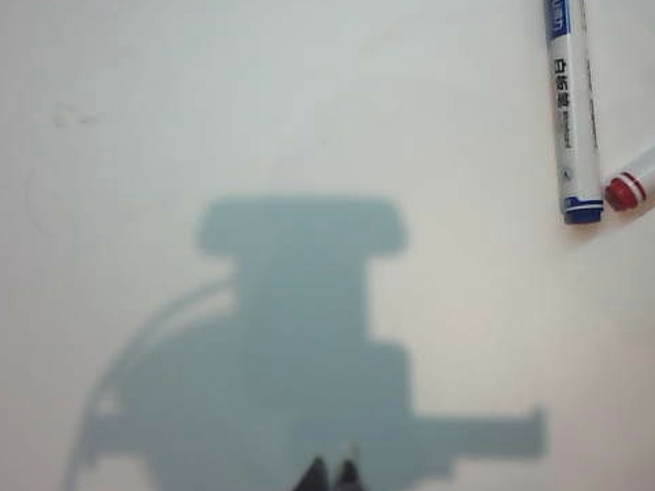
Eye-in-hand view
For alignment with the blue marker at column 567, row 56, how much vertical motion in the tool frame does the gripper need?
up 1.7 centimetres
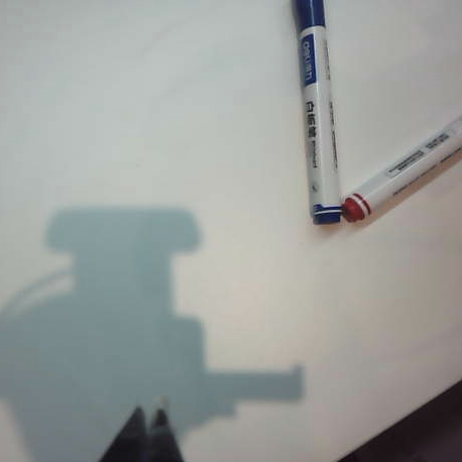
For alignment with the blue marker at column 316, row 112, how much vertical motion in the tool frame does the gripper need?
up 1.7 centimetres
